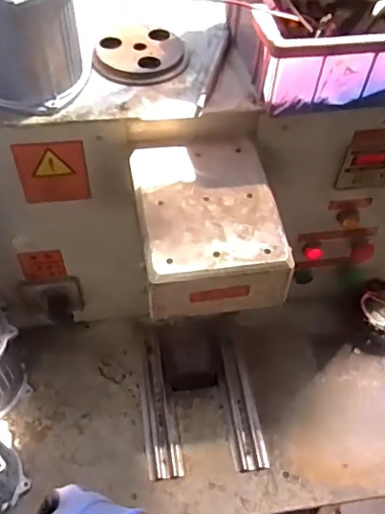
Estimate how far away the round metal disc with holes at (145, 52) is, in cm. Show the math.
Opposite edges: (92, 55), (187, 55)
Physical span ≈ 12.0 cm
Span in pixels = 187 - 92 = 95 px
Focal length ≈ 540 px
Distance from the camera = focal length * physical span / span in pixels = 540 * 12.0 / 95 = 68.2 cm
